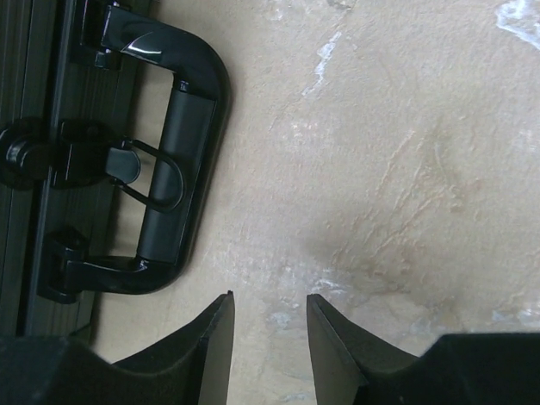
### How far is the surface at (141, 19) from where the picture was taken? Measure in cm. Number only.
16.1

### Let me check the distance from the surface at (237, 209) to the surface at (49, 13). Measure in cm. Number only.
11.6

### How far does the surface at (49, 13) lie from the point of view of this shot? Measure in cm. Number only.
14.8

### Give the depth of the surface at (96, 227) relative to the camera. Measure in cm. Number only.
21.7

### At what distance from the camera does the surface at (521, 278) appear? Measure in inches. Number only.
5.6

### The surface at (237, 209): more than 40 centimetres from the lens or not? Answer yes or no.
No.

